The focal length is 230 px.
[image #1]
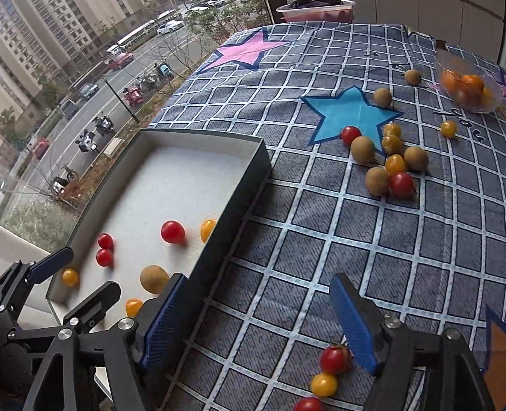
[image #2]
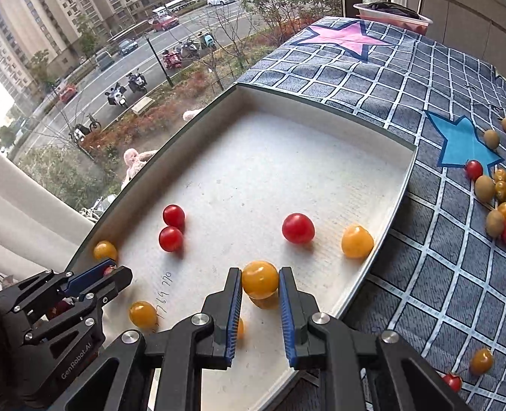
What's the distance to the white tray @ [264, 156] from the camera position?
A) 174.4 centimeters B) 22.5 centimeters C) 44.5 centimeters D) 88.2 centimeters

B) 22.5 centimeters

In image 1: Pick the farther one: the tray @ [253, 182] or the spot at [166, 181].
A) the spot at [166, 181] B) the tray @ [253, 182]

A) the spot at [166, 181]

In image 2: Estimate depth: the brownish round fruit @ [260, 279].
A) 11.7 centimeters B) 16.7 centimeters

A) 11.7 centimeters

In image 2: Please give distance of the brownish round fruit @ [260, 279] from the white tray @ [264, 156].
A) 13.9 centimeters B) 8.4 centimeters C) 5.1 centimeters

A) 13.9 centimeters

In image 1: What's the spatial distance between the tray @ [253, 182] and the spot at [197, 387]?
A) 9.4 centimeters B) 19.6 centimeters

B) 19.6 centimeters

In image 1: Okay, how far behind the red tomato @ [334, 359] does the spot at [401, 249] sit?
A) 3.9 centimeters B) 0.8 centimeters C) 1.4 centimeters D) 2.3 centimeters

A) 3.9 centimeters

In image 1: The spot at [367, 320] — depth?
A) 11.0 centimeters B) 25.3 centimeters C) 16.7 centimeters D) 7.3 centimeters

D) 7.3 centimeters

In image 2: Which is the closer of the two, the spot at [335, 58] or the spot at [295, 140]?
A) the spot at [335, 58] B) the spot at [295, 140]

B) the spot at [295, 140]

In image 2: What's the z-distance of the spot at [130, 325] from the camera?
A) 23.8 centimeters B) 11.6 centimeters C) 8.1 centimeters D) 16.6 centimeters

D) 16.6 centimeters

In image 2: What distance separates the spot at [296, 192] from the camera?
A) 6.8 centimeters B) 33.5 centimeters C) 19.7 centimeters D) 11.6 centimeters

C) 19.7 centimeters

